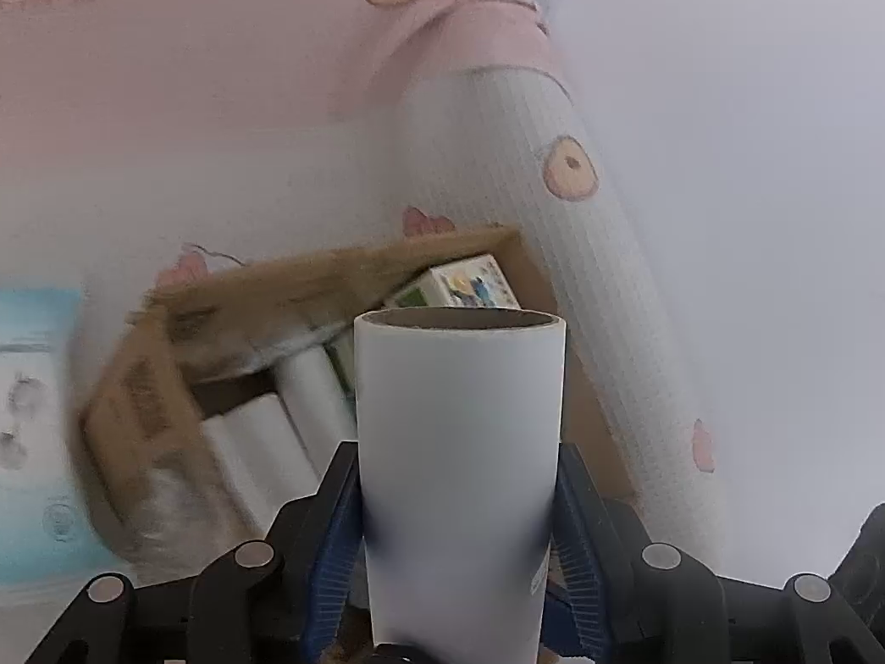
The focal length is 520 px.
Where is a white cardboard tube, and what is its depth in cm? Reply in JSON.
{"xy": [459, 389], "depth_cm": 9.5}
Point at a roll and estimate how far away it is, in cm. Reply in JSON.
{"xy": [308, 385], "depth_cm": 33.8}
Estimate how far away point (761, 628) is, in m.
0.066
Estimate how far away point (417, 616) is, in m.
0.105
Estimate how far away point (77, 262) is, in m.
0.292
